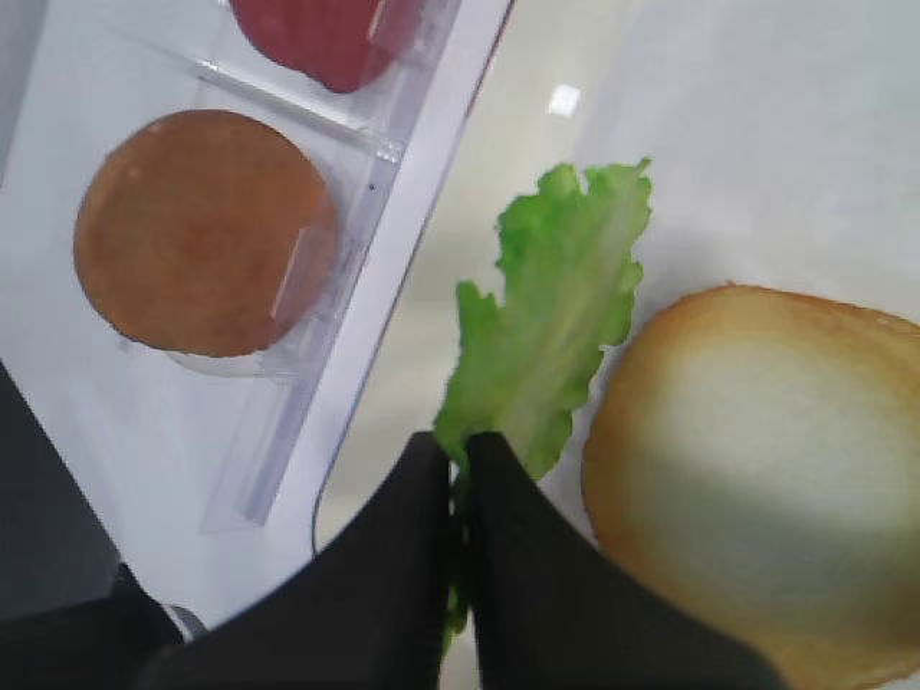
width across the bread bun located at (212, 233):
0.092 meters
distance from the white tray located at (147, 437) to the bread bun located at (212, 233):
0.187 meters
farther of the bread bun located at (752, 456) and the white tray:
the white tray
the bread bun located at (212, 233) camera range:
0.256 meters
